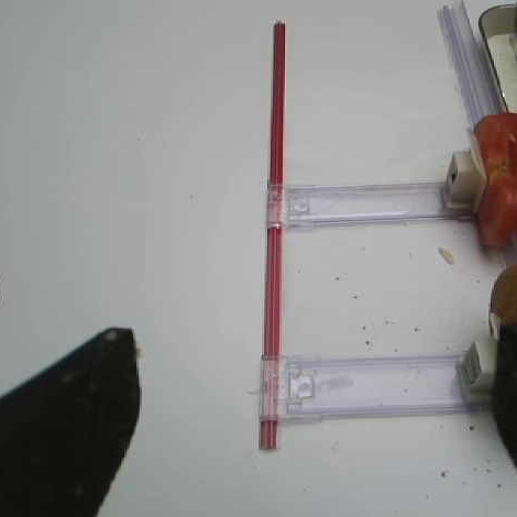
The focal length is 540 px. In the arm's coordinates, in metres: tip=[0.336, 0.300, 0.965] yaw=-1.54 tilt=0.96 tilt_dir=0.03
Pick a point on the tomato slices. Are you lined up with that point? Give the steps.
Tomato slices: at (510, 177)
Where the gripper would land if it went straight down: (316, 502)
Offset right in the picture ≈ 0.128 m
Offset up in the picture ≈ 0.178 m
Picture right, in the arm's axes = (cos(yaw), sin(yaw)) = (cos(-1.54), sin(-1.54)) = (0.031, -1.000)
Picture up, in the arm's axes = (-sin(yaw), cos(yaw)) = (1.000, 0.031)
Move = offset right · picture right + offset up · picture up = 0.128 · (0.031, -1.000) + 0.178 · (1.000, 0.031) = (0.182, -0.122) m
Target = tip + move = (0.336, 0.300) + (0.182, -0.122) = (0.518, 0.178) m
Distance to move = √(0.182² + (-0.122)²) = 0.219 m
Lined up (within 0.02 m)? 0.219 ≥ 0.02, so no
